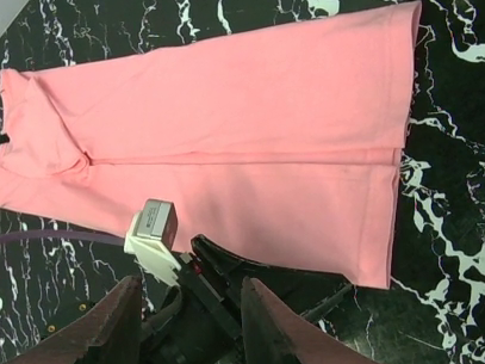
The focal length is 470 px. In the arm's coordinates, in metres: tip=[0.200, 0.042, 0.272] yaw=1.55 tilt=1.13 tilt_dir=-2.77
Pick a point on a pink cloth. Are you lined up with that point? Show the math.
Pink cloth: pixel (268, 131)
Where the gripper would land if lowered straight down: (414, 284)
Offset right in the picture ≈ -0.117 m
Offset up in the picture ≈ 0.142 m
Picture right, in the arm's axes = (cos(yaw), sin(yaw)) = (cos(1.55), sin(1.55)) = (0.021, 1.000)
Picture up, in the arm's axes = (-sin(yaw), cos(yaw)) = (-1.000, 0.021)
Move = offset right × picture right + offset up × picture up = -0.117 × (0.021, 1.000) + 0.142 × (-1.000, 0.021) = (-0.144, -0.114) m
New position = tip + move = (0.200, 0.042) + (-0.144, -0.114) = (0.056, -0.072) m
Length of the move = √((-0.144)² + (-0.114)²) = 0.184 m
Lined up (within 0.02 m)? 0.184 ≥ 0.02, so no
